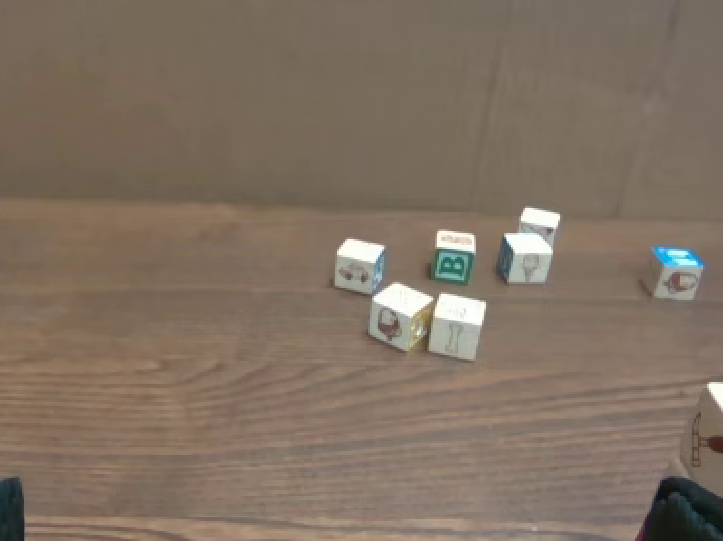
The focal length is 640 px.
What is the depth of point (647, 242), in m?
0.58
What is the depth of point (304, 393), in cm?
37.9
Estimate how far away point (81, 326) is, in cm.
43.0
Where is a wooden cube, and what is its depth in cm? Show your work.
Pixel: (402, 304)
Edge pixels: (372, 305), (429, 328)
Span in pixels = sqrt((429 - 372)^2 + (328 - 305)^2) = 61 px
Physical span ≈ 4.0 cm
Depth = focal length * physical span / span in pixels = 640 * 4.0 / 61 = 42.0 cm
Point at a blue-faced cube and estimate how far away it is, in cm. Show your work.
Pixel: (676, 267)
Edge pixels: (664, 298), (682, 248)
Span in pixels = sqrt((682 - 664)^2 + (298 - 248)^2) = 53 px
Physical span ≈ 4.0 cm
Depth = focal length * physical span / span in pixels = 640 * 4.0 / 53 = 48.3 cm
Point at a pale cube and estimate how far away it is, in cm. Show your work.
Pixel: (457, 312)
Edge pixels: (450, 356), (462, 298)
Span in pixels = sqrt((462 - 450)^2 + (356 - 298)^2) = 59 px
Physical span ≈ 3.8 cm
Depth = focal length * physical span / span in pixels = 640 * 3.8 / 59 = 41.2 cm
